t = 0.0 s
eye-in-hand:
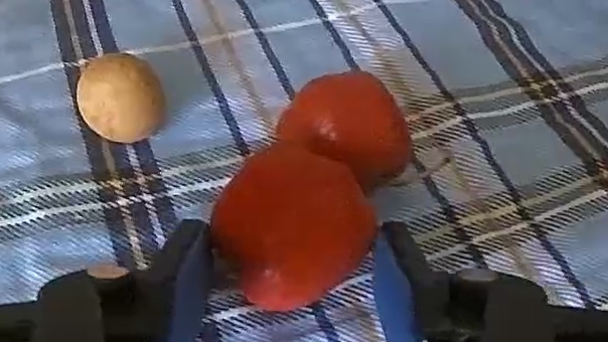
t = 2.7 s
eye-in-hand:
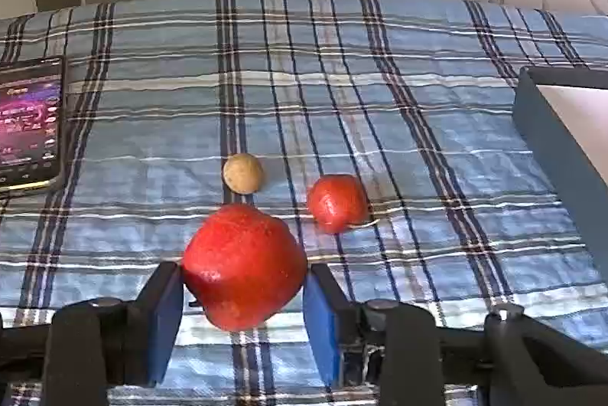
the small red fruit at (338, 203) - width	3.1 cm
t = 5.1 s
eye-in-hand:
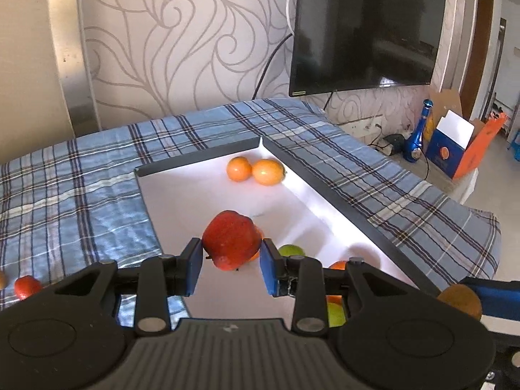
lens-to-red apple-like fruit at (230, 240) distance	14.0 cm
